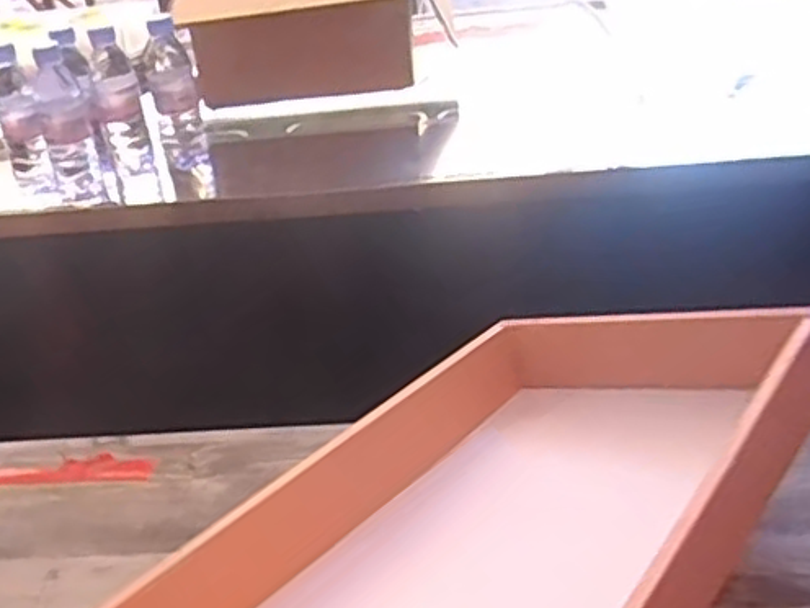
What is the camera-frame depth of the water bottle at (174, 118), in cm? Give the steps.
Opposite edges: (155, 16), (200, 199)
True size parallel to the image plane ≈ 23.3 cm
Apparent size = sqrt((200 - 155)^2 + (199 - 16)^2) = 188 px
Focal length ≈ 930 px
Depth = focal length * true size / apparent size = 930 * 23.3 / 188 = 115.3 cm
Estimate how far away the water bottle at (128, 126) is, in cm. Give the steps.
Opposite edges: (97, 27), (149, 203)
True size parallel to the image plane ≈ 23.0 cm
Apparent size = sqrt((149 - 97)^2 + (203 - 27)^2) = 184 px
Depth = focal length * true size / apparent size = 930 * 23.0 / 184 = 116.2 cm
